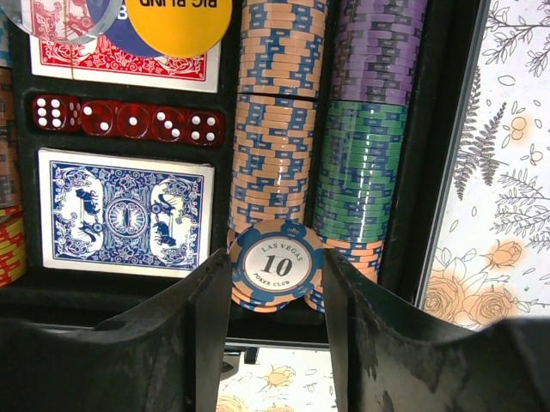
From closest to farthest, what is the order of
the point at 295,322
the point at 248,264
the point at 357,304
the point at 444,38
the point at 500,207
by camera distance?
1. the point at 357,304
2. the point at 248,264
3. the point at 444,38
4. the point at 295,322
5. the point at 500,207

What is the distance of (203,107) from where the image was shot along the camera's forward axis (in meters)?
0.189

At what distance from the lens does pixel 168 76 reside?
0.182 meters

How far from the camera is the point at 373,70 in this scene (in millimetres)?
165

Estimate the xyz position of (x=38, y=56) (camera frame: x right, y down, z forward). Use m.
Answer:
(-0.113, -0.072, 0.178)

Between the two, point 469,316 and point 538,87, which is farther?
point 469,316

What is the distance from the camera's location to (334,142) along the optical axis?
18.0 cm

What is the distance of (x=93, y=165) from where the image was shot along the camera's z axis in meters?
0.192

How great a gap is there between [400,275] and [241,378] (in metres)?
0.137

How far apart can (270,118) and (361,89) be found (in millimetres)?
43

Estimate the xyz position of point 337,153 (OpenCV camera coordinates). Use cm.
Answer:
(3.0, -2.5, 17.9)

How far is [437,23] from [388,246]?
110 millimetres

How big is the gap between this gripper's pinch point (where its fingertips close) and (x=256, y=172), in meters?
0.045

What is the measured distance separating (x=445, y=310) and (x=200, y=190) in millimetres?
182

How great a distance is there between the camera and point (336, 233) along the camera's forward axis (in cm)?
18.6

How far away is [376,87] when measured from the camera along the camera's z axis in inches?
6.54

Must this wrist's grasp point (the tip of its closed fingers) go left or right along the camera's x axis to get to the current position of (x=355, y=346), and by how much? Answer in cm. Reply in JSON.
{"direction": "right", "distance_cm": 1.9}

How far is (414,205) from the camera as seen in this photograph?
0.191m

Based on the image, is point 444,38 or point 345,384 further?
point 444,38

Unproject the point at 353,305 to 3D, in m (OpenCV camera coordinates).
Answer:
(0.019, 0.025, 0.091)

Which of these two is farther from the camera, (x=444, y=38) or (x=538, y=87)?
(x=538, y=87)

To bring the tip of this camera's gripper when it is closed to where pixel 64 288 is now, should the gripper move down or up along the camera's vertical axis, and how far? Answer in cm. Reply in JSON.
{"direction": "down", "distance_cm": 2.4}

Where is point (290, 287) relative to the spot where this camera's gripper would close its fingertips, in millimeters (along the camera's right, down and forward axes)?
(6, 13, 2)

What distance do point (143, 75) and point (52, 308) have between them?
13.0 cm

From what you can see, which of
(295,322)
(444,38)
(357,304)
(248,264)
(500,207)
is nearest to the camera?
(357,304)

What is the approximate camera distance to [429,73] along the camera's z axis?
17.5cm

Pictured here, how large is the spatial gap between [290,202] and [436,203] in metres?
0.071
